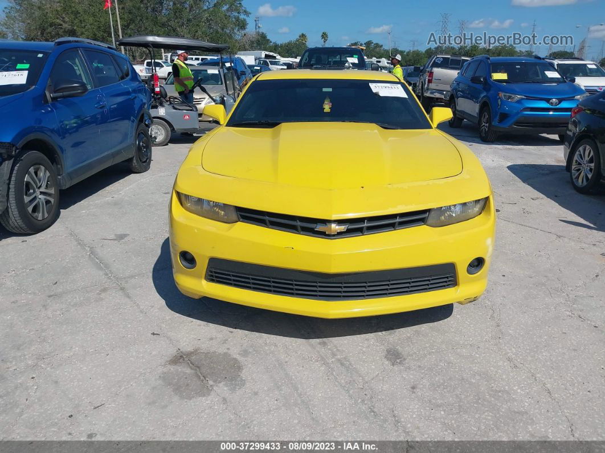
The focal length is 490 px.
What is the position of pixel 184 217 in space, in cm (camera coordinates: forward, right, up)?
(291, -70, 5)

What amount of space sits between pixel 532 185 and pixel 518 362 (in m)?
4.74

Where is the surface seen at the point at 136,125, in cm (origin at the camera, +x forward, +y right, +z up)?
(717, -244, 149)

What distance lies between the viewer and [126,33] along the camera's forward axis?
51.7 metres

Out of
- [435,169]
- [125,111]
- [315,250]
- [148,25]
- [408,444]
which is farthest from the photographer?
[148,25]

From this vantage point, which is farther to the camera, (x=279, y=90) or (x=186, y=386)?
(x=279, y=90)

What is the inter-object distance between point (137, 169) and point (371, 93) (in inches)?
169

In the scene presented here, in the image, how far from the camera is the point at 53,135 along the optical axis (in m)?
4.97

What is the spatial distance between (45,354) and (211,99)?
8638 millimetres

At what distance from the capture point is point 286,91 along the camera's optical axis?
439 centimetres

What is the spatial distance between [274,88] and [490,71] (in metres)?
7.72

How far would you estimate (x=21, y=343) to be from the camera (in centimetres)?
299

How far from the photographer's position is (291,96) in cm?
434

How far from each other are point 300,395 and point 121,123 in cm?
522

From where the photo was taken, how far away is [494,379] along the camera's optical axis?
106 inches

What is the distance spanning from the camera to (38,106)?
15.8 ft

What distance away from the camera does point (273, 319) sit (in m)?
3.27

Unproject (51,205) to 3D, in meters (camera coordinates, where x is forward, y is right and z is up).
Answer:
(5.00, -2.57, 0.21)

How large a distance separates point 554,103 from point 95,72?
812 cm

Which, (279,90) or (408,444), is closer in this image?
(408,444)

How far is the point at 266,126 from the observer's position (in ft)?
13.1

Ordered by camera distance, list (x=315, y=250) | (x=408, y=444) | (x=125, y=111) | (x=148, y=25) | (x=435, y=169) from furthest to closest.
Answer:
(x=148, y=25) > (x=125, y=111) > (x=435, y=169) > (x=315, y=250) > (x=408, y=444)
